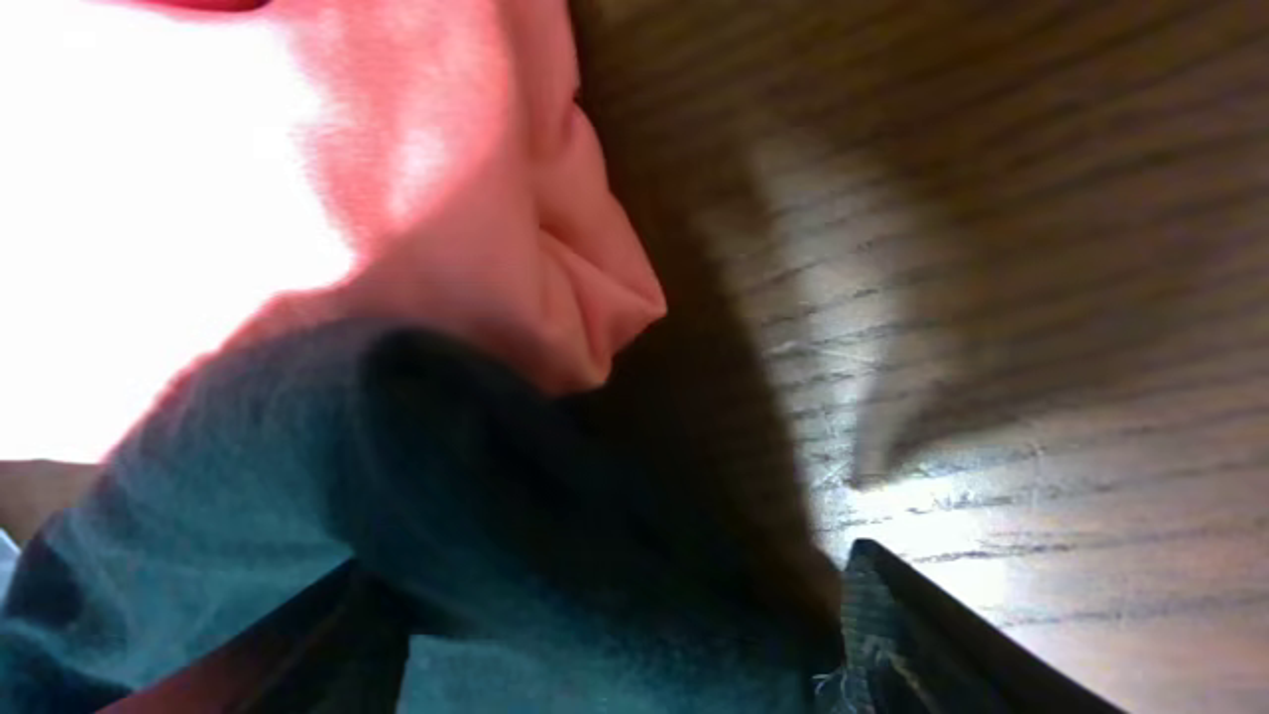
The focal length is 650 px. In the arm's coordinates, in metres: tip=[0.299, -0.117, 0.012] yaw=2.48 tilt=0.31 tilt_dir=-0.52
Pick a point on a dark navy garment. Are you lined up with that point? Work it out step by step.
Dark navy garment: at (349, 445)
Going straight down, the gripper lands at: (627, 590)
Gap right in the picture ≈ -0.033 m
Gap up in the picture ≈ 0.026 m
Picture right, in the arm's axes = (cos(yaw), sin(yaw)) = (cos(2.48), sin(2.48)) = (-0.789, 0.614)
Picture up, in the arm's axes = (-sin(yaw), cos(yaw)) = (-0.614, -0.789)
Move = gap right · picture right + gap up · picture up = -0.033 · (-0.789, 0.614) + 0.026 · (-0.614, -0.789) = (0.010, -0.041) m
Target = tip + move = (0.299, -0.117) + (0.010, -0.041) = (0.309, -0.158) m
Distance to move = √(0.010² + (-0.041)²) = 0.042 m
Lined up (within 0.02 m)? 0.042 ≥ 0.02, so no
